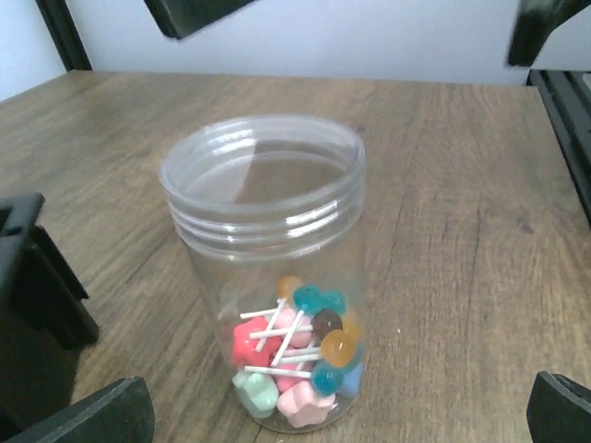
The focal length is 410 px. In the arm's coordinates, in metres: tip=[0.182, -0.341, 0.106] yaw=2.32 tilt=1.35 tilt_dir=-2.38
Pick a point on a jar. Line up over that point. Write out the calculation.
Jar: pixel (302, 318)
Where the gripper would land: below the image
Gap right in the image ≈ -0.013 m
Gap up in the image ≈ 0.043 m
Image right, in the arm's axes = (cos(yaw), sin(yaw)) = (cos(2.32), sin(2.32)) = (-0.681, 0.732)
Image up, in the arm's axes = (-sin(yaw), cos(yaw)) = (-0.732, -0.681)
Move = gap right × image right + gap up × image up = -0.013 × (-0.681, 0.732) + 0.043 × (-0.732, -0.681) = (-0.023, -0.039) m
Target = tip + move = (0.182, -0.341) + (-0.023, -0.039) = (0.159, -0.380) m
Length of the move = √((-0.023)² + (-0.039)²) = 0.045 m
Lined up already (within 0.02 m)? 0.045 ≥ 0.02, so no
